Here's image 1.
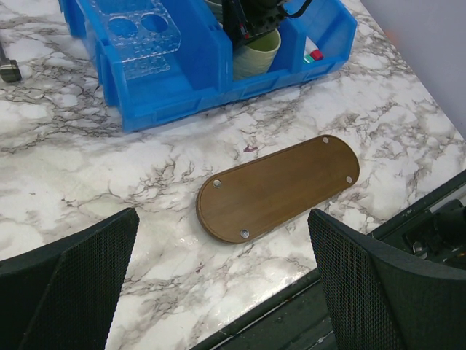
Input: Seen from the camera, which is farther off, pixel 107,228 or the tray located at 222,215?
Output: The tray located at 222,215.
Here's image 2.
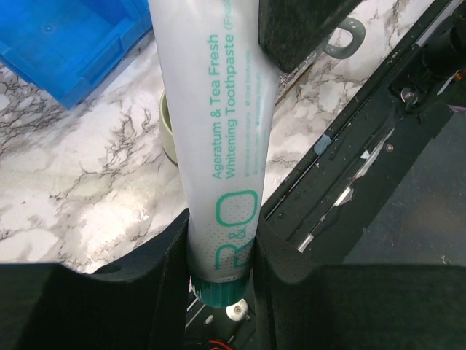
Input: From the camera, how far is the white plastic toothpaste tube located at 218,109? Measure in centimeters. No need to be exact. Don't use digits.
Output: Eight centimetres.
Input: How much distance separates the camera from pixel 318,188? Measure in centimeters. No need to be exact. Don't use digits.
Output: Forty-three centimetres.
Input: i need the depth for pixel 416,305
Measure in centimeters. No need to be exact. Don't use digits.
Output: Three centimetres.
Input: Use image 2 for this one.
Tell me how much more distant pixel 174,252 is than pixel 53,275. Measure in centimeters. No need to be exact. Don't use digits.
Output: Six centimetres.
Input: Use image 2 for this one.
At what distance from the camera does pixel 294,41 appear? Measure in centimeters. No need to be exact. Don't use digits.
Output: Seven centimetres.
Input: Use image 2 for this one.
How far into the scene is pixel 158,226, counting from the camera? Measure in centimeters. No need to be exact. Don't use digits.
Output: Thirty-nine centimetres.
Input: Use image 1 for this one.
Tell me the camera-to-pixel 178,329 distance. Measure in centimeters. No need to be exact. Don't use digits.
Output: Thirty-three centimetres.
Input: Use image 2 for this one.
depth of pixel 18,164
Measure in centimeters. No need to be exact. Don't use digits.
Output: Thirty-seven centimetres.
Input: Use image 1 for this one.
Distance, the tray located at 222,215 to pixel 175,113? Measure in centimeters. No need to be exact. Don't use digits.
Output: Sixteen centimetres.
